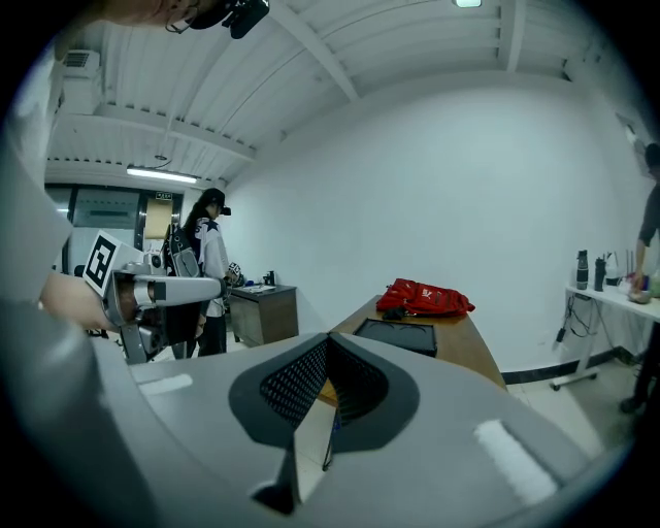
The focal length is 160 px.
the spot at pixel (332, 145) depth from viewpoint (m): 1.36
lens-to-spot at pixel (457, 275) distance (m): 0.89
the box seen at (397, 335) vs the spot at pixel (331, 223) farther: spot at pixel (331, 223)
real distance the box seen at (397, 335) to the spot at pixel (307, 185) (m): 1.60
